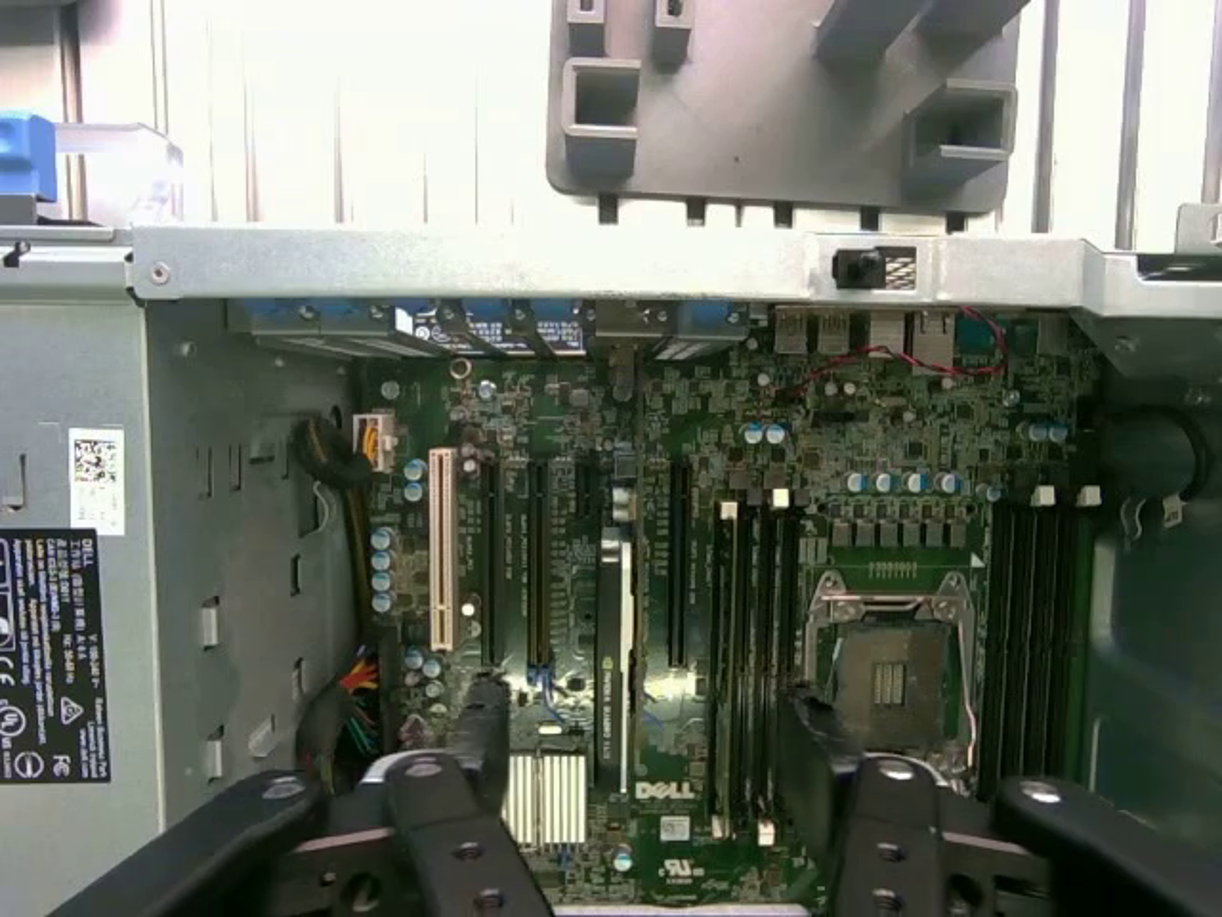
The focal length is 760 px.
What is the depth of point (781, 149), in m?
0.335
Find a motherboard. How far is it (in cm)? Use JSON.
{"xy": [659, 533], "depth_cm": 33.1}
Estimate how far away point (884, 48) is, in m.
0.325
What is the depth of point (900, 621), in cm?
33.4
